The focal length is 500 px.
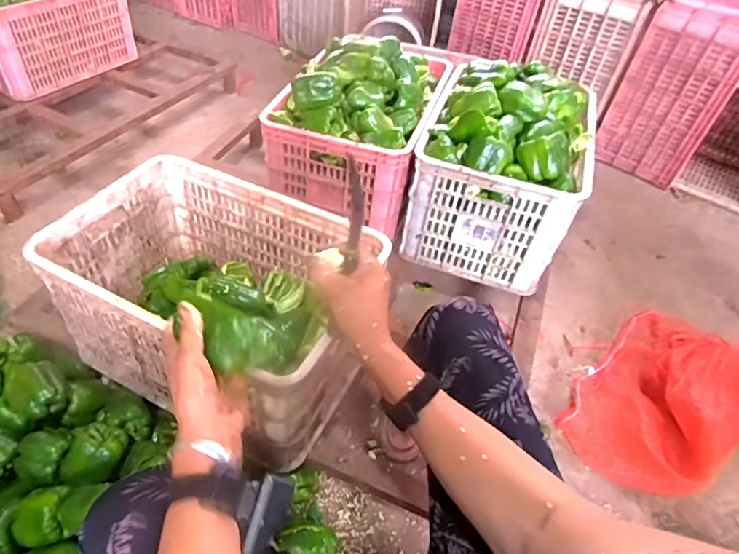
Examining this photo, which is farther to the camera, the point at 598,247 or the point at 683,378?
the point at 598,247

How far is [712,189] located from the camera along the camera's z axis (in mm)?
1403

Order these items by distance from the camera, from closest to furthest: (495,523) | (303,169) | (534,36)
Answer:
(495,523) < (303,169) < (534,36)

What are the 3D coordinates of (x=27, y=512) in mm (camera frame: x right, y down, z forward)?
(-500, 344, 674)

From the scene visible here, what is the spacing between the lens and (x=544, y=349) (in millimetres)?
1188

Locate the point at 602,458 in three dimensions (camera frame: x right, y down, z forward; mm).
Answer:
(443, 351, 1006)

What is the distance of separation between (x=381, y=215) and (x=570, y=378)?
0.543 m

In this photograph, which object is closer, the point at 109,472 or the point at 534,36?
the point at 109,472

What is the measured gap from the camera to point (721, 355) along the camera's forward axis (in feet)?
3.242

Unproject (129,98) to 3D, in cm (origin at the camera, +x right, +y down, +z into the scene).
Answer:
(-85.4, -63.2, 169.6)

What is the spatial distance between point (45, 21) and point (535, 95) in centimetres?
150.8

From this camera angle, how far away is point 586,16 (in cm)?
135.4

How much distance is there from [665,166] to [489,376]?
44.83 inches

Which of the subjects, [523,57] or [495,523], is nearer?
[495,523]

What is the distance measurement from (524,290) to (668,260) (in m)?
0.444

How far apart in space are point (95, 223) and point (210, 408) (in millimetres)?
594

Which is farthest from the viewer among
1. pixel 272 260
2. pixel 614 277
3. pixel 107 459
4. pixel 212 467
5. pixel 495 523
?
pixel 614 277

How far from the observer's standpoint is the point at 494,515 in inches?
17.95

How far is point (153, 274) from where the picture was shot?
40.37 inches

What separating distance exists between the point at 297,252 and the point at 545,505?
25.10 inches

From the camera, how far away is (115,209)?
0.881 metres

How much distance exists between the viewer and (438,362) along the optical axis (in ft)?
2.008

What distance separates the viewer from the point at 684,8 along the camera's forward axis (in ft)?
4.028
